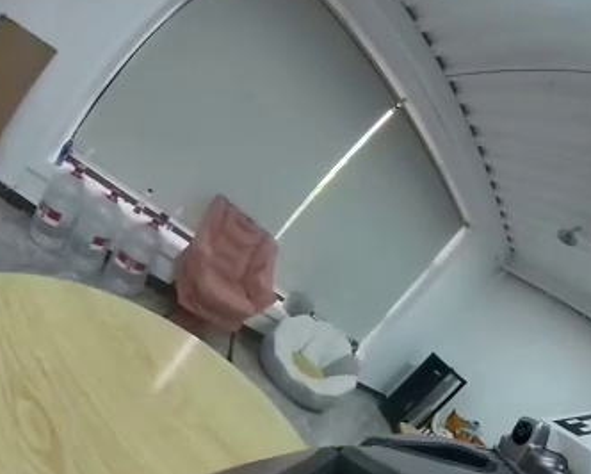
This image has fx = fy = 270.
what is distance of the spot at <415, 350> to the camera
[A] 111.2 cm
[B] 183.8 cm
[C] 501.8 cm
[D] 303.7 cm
[D] 303.7 cm

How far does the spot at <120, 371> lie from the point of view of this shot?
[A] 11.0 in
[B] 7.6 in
[A] 11.0 in

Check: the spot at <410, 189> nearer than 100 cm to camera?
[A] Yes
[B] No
[B] No

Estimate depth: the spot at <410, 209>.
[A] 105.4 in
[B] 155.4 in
[A] 105.4 in

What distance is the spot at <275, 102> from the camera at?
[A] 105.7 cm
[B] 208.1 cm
[B] 208.1 cm

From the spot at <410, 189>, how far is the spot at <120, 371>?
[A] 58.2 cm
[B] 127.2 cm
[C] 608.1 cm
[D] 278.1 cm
[D] 278.1 cm

